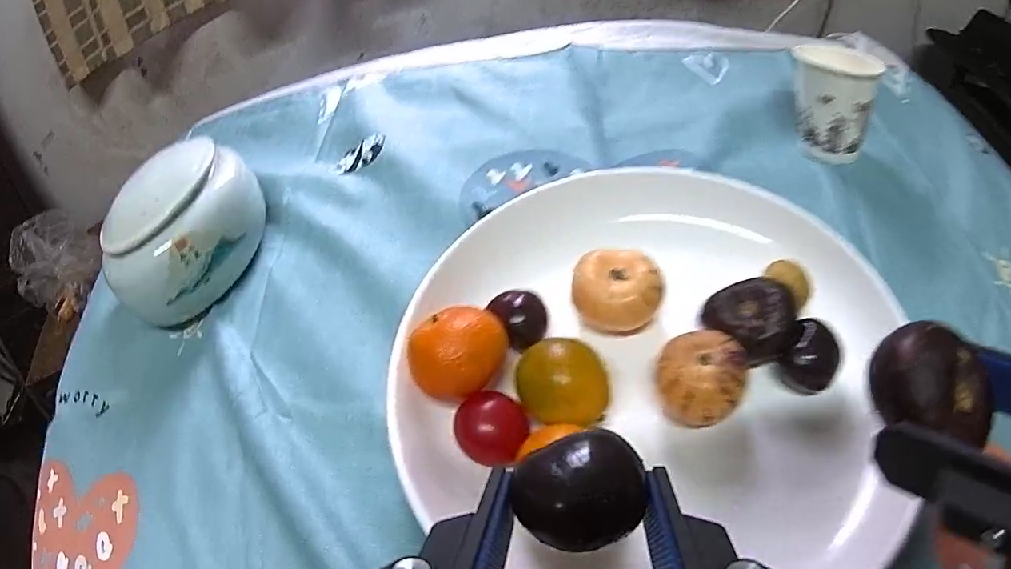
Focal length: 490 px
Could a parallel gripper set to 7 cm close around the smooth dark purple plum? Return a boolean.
true
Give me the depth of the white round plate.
18.7 cm
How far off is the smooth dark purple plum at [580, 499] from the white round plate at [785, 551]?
13.1 cm
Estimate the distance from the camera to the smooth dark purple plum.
10.7 cm
